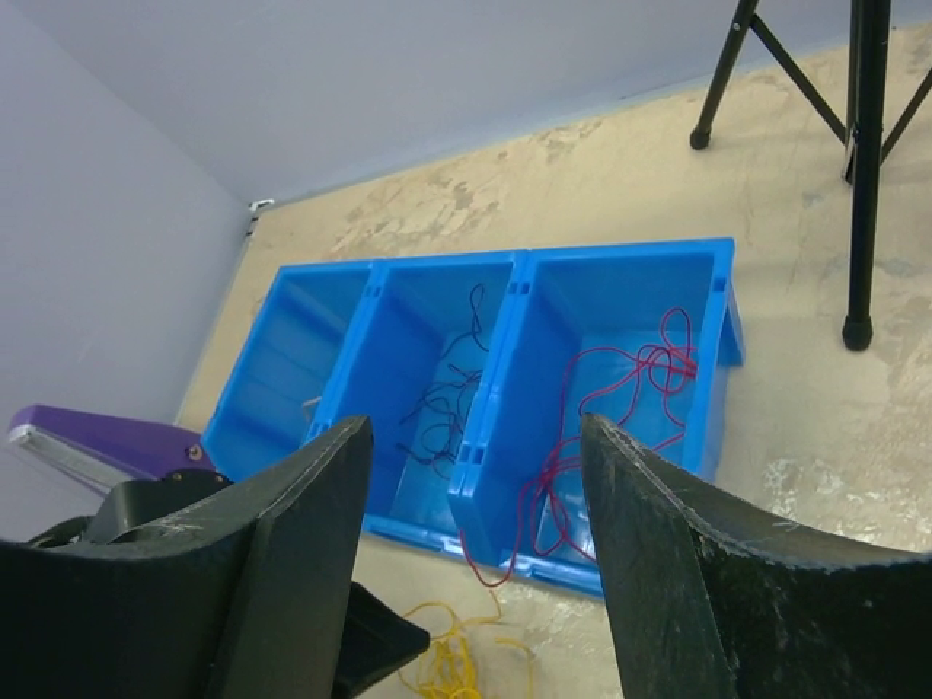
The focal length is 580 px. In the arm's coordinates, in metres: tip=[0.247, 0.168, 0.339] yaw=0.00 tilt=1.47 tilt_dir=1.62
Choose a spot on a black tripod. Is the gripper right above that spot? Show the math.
Black tripod: pixel (862, 130)
Where the gripper would land: (710, 613)
Error right in the picture: about 0.163 m
Error up in the picture: about 0.222 m
Picture right, in the arm's axes = (cos(yaw), sin(yaw)) = (cos(0.00), sin(0.00)) = (1.000, 0.000)
Picture up, in the arm's axes = (-sin(yaw), cos(yaw)) = (0.000, 1.000)
Move = error right * picture right + error up * picture up = 0.163 * (1.000, 0.000) + 0.222 * (0.000, 1.000) = (0.163, 0.222) m
Target = tip + move = (0.247, 0.168) + (0.163, 0.222) = (0.410, 0.390) m
Distance to move = sqrt(0.163^2 + 0.222^2) = 0.275 m
Lined up (within 0.02 m)? 0.275 >= 0.02, so no
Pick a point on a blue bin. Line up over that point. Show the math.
Blue bin: pixel (593, 297)
Where the gripper would land: (710, 613)
Error right in the picture: about -0.029 m
Error up in the picture: about 0.234 m
Picture right, in the arm's axes = (cos(yaw), sin(yaw)) = (cos(0.00), sin(0.00)) = (1.000, 0.000)
Picture up, in the arm's axes = (-sin(yaw), cos(yaw)) = (0.000, 1.000)
Move = error right * picture right + error up * picture up = -0.029 * (1.000, 0.000) + 0.234 * (0.000, 1.000) = (-0.029, 0.234) m
Target = tip + move = (0.247, 0.168) + (-0.029, 0.234) = (0.218, 0.402) m
Distance to move = sqrt((-0.029)^2 + 0.234^2) = 0.236 m
Lined up before moving (within 0.02 m)? 0.236 >= 0.02, so no
